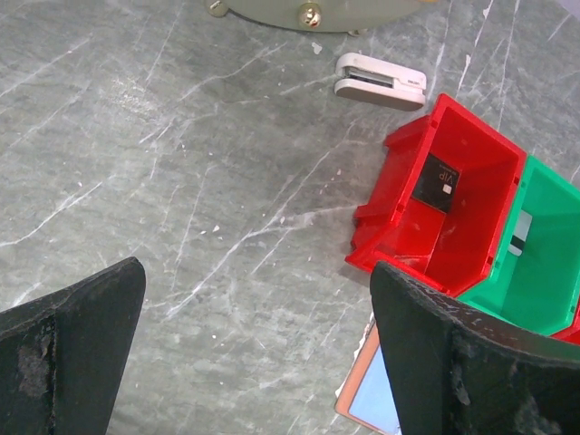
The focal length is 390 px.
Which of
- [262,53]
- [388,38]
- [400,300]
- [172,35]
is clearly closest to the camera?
[400,300]

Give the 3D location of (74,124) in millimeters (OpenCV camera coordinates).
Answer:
(-190, -82, 335)

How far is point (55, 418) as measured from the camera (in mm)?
85

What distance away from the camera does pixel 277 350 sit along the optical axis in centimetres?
38.6

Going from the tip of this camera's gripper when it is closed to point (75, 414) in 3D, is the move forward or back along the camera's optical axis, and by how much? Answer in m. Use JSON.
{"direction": "back", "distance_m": 0.054}

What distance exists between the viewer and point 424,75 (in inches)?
17.23

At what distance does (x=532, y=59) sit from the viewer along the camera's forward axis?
53.4 centimetres

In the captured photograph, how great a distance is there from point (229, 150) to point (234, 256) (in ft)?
0.337

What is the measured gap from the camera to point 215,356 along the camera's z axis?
365mm

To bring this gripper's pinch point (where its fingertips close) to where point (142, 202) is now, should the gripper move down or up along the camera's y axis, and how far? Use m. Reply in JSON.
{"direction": "up", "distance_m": 0.032}

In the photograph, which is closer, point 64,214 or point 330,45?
point 64,214

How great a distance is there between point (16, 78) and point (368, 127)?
342mm

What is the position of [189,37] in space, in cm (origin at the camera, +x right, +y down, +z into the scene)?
(-9.8, -17.5, 37.6)

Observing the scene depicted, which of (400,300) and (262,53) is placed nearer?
(400,300)

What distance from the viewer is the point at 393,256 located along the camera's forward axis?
432 mm

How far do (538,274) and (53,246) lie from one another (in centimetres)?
51.7

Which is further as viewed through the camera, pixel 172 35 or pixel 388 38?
pixel 388 38

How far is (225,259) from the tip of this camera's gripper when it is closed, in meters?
0.232

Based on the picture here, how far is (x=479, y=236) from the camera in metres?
0.406

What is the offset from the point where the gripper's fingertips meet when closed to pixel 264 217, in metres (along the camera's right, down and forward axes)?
(-0.013, -0.018, 0.242)

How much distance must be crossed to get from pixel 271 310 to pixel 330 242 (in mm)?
93

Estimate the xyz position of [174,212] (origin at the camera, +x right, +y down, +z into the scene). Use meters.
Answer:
(-0.108, -0.005, 0.360)

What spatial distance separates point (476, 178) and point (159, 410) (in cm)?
40.6

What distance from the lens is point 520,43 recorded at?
1.733ft

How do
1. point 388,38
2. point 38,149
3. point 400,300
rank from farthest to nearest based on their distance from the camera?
point 388,38
point 38,149
point 400,300

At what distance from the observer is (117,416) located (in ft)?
1.089

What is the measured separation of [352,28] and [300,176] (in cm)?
15.7
